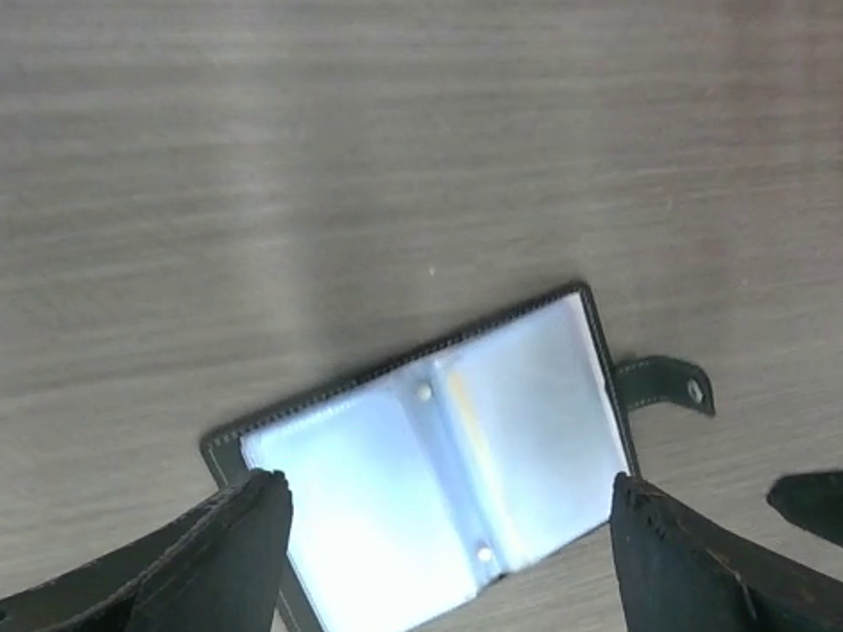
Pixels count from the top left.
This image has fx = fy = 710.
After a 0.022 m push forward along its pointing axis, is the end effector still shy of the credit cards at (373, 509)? yes
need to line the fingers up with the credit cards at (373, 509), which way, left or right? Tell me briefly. Left, no doubt.
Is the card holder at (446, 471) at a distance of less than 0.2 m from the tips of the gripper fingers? yes
